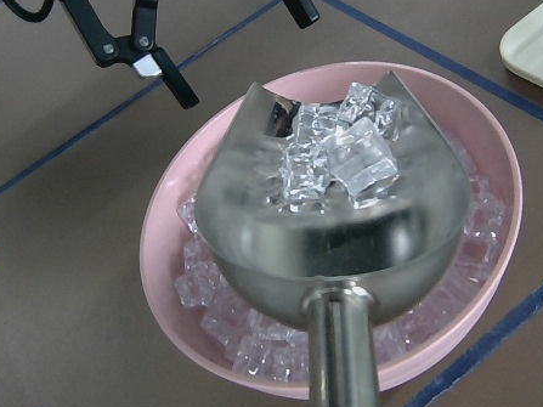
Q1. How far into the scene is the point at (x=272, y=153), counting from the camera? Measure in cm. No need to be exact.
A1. 21cm

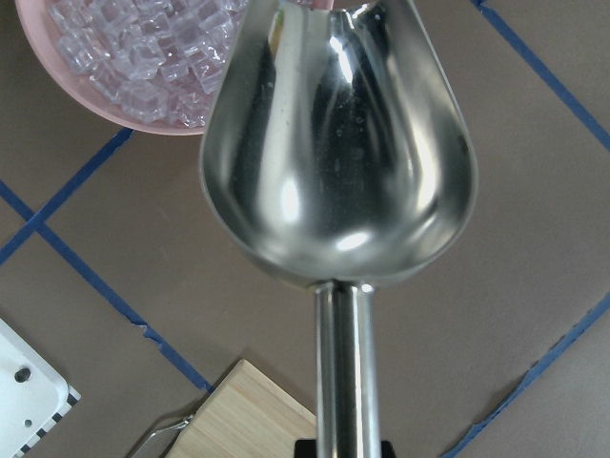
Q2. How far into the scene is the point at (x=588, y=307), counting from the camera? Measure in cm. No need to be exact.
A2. 39cm

